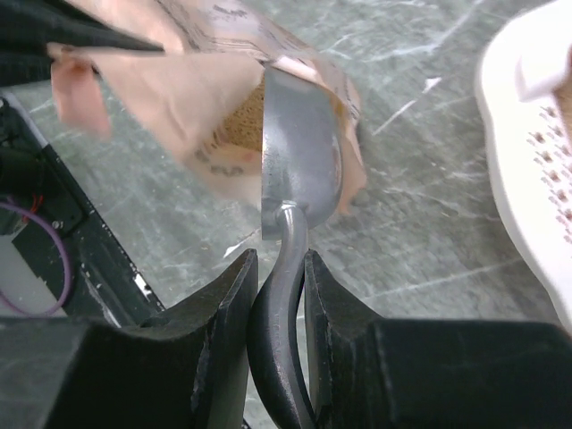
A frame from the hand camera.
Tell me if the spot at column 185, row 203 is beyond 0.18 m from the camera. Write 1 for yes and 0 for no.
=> 1
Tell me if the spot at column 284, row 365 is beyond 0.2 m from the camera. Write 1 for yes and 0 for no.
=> 0
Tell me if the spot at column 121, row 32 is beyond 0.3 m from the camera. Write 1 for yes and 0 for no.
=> 0
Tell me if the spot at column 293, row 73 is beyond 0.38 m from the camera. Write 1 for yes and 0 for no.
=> 0
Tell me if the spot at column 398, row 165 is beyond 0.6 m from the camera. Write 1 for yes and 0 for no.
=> 0
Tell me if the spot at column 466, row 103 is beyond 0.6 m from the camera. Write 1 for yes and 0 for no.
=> 0
